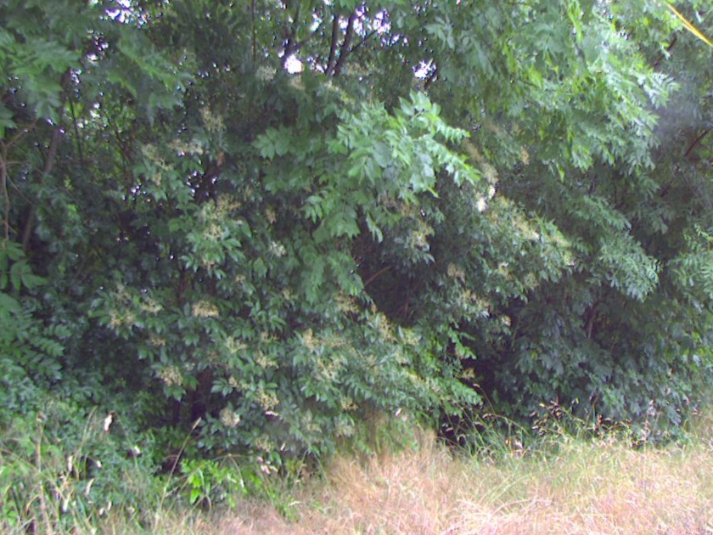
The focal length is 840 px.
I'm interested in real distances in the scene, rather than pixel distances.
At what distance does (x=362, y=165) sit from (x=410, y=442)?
3.68 m

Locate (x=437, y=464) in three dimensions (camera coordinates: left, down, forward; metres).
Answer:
(-0.61, 1.44, 6.34)

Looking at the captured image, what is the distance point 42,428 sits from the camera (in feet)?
14.0

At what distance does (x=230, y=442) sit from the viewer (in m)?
4.79

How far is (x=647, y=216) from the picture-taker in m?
7.80

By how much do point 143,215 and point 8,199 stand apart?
717 millimetres

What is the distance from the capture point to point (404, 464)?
20.6ft

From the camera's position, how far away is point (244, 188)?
4552 millimetres

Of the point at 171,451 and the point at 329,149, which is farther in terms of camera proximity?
the point at 171,451

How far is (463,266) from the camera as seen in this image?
7.17 meters

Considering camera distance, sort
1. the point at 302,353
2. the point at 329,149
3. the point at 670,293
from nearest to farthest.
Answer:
the point at 329,149, the point at 302,353, the point at 670,293

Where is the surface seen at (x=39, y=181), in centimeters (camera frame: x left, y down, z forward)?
(166, -43, 439)

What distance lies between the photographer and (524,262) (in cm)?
636

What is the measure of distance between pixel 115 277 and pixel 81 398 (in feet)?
2.31

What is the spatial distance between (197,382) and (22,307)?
56.4 inches

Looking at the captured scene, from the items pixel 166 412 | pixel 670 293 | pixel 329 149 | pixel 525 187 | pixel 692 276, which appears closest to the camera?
pixel 329 149

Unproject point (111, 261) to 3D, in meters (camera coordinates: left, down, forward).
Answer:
(1.39, -0.03, 4.75)

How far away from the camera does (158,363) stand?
461 centimetres

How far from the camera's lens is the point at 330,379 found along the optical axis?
519 cm

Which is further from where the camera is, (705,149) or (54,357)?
(705,149)

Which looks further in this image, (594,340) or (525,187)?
(594,340)

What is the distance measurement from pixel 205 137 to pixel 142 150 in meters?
0.35

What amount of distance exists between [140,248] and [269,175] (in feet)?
3.10
